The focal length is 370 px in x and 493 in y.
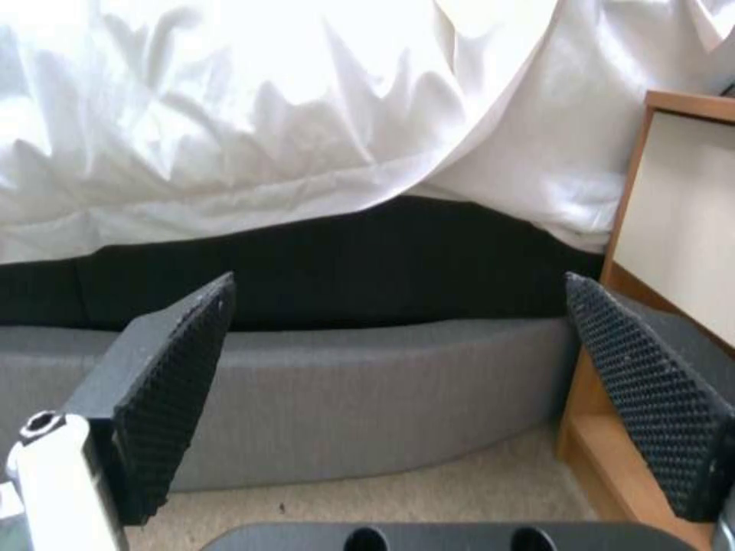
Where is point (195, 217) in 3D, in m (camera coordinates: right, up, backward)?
(-0.169, 0.042, -0.365)

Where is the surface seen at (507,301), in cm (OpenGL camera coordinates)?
(19.9, -2.8, -53.1)

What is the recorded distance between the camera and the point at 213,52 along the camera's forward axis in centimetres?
31.9

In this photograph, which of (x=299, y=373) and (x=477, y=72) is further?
(x=299, y=373)

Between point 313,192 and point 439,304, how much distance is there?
22.3cm

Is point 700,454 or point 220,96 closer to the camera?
point 700,454

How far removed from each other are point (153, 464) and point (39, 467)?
2.1 centimetres

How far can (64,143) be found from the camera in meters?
0.33

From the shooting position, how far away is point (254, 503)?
511 millimetres

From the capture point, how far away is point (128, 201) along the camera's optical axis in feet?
1.14

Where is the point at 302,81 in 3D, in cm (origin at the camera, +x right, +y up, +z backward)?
(-5.8, 12.8, -32.9)

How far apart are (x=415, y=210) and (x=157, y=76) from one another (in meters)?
0.28

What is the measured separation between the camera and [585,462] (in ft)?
1.96

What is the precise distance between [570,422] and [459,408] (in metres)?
0.21

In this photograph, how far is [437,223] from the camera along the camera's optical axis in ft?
1.50

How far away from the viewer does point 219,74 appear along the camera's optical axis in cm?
32.0

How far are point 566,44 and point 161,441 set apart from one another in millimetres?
489

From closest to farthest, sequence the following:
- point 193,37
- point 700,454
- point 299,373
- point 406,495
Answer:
point 700,454 → point 193,37 → point 299,373 → point 406,495

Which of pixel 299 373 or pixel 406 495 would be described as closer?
pixel 299 373

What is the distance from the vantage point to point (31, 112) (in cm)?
31.8

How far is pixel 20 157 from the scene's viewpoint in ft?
1.06

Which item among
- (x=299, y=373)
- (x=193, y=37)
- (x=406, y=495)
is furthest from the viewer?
(x=406, y=495)

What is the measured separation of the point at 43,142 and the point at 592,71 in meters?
0.56
